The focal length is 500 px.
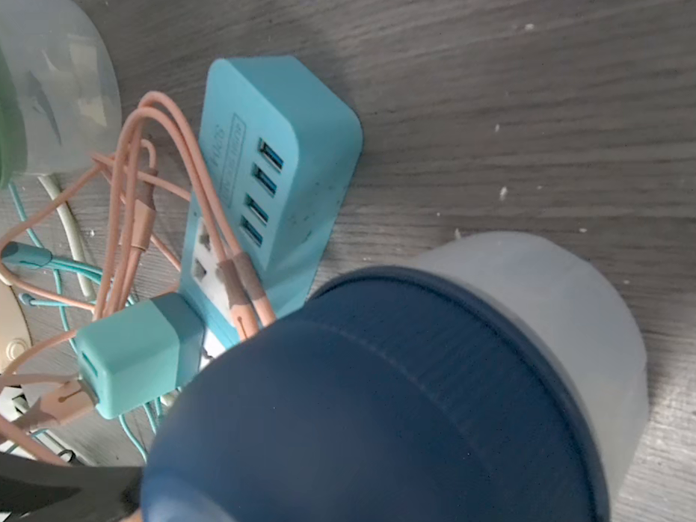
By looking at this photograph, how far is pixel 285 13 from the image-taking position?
7.88 inches

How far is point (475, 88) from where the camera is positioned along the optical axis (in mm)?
153

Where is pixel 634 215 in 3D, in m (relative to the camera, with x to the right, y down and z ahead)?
(0.077, -0.011, 0.129)

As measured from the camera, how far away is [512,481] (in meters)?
0.079

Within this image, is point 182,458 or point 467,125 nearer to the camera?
point 182,458

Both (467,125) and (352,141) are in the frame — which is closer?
(467,125)

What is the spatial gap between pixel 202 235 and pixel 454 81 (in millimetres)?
116

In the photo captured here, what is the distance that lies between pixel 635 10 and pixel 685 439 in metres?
0.108

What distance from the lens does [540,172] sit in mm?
145

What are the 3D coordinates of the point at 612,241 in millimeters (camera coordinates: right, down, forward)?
(74, -5, 134)

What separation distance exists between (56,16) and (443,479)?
30.2 cm

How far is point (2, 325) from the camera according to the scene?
57.9 centimetres

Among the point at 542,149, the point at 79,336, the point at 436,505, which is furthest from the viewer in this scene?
the point at 79,336

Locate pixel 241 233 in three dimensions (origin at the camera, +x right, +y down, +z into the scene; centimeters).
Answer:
(-3.9, -0.9, 20.0)

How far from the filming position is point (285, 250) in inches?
7.77

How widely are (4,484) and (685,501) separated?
20.2 centimetres

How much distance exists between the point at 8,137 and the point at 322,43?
16.1 cm

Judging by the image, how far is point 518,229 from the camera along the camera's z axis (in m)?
0.154

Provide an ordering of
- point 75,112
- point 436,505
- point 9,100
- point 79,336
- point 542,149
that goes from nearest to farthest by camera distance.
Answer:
point 436,505, point 542,149, point 79,336, point 9,100, point 75,112

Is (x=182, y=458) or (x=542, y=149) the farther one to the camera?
(x=542, y=149)

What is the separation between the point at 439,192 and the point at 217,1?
125 millimetres

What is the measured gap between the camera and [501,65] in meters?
0.146

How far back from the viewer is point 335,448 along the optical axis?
77mm
